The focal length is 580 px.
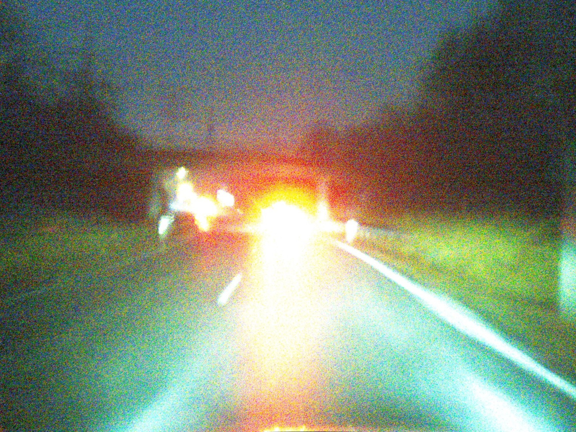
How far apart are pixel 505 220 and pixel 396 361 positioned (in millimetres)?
14826

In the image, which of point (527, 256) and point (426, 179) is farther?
point (426, 179)

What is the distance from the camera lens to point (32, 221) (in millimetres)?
22299

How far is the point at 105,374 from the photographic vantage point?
5.69 meters

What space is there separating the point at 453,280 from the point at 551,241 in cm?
337

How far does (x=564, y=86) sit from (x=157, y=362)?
49.8 feet

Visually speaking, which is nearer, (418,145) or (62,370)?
(62,370)

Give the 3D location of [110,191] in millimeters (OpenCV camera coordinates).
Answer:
(-16723, -2226, 55722)

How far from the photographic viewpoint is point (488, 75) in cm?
2268

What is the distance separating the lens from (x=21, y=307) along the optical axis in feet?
31.5

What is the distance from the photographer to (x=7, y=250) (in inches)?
674

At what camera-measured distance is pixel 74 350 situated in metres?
6.68

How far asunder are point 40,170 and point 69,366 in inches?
850

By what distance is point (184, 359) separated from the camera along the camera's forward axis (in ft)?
20.2

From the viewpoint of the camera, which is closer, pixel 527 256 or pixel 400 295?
pixel 400 295

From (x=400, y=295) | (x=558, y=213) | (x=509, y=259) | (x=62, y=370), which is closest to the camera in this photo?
(x=62, y=370)

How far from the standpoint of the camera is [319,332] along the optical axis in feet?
24.7

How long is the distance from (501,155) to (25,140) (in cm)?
2152

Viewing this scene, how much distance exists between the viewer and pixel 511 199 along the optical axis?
71.7 ft

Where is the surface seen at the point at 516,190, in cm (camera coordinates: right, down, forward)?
(848, -89, 2129)

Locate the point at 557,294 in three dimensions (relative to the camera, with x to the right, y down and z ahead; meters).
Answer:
(5.52, 1.54, 11.69)

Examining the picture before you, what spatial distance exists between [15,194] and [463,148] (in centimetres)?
1905

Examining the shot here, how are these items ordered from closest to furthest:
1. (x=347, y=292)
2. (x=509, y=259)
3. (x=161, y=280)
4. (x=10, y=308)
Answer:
1. (x=10, y=308)
2. (x=347, y=292)
3. (x=161, y=280)
4. (x=509, y=259)
